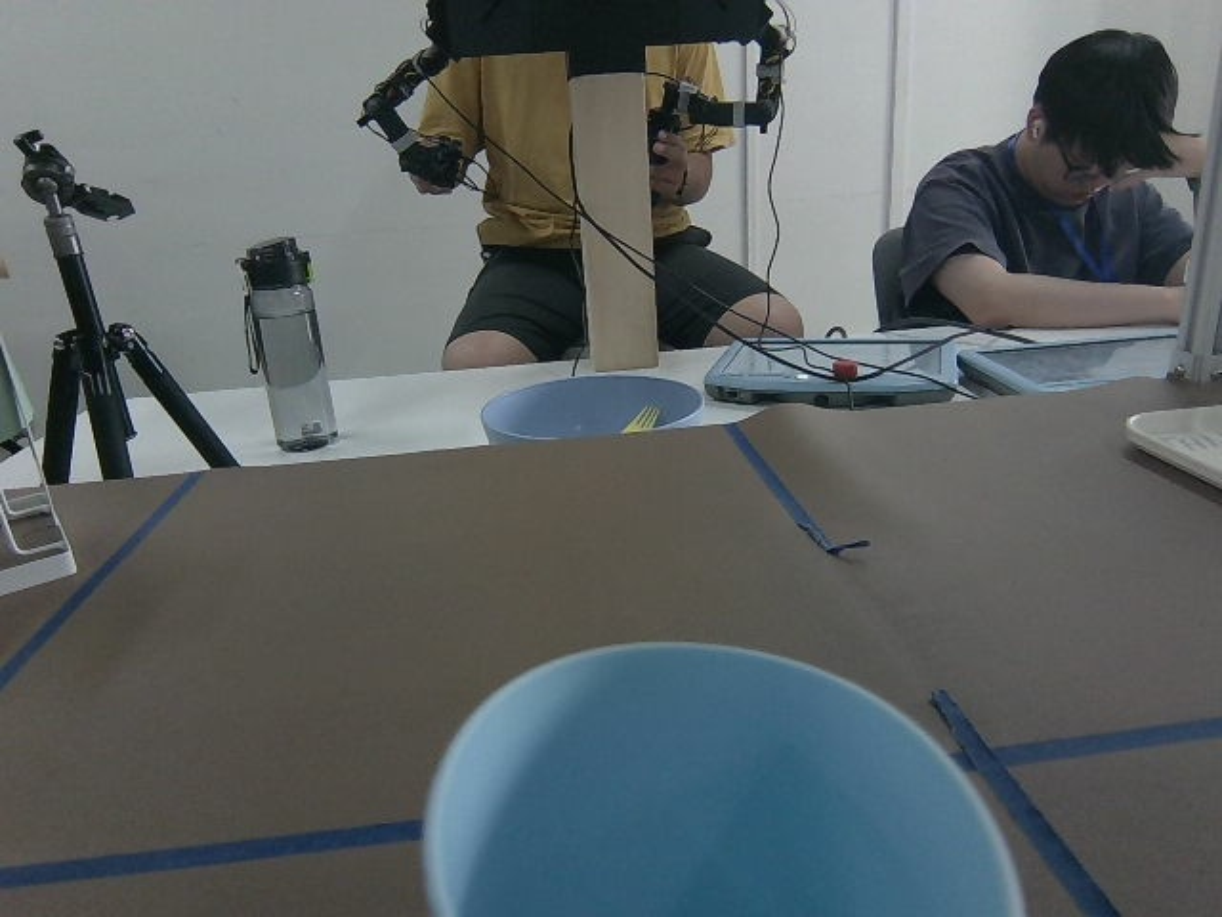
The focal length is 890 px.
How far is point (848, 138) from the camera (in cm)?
244.2
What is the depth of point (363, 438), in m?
1.035
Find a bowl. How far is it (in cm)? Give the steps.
Location: (583, 405)
Edges: (481, 416), (701, 395)
Size in the image = sqrt((701 - 481)^2 + (416 - 395)^2) = 221 px
Physical size ≈ 19.6 cm
Depth = focal length * physical size / size in the image = 890 * 19.6 / 221 = 78.9 cm
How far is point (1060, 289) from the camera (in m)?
1.316
